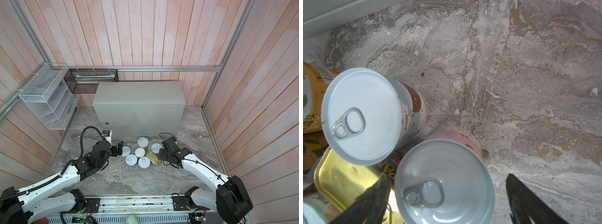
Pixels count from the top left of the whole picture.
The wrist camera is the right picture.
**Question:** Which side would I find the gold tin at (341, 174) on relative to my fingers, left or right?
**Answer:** Should be left.

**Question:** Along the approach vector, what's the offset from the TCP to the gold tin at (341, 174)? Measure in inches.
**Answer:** Looks like 0.9 inches.

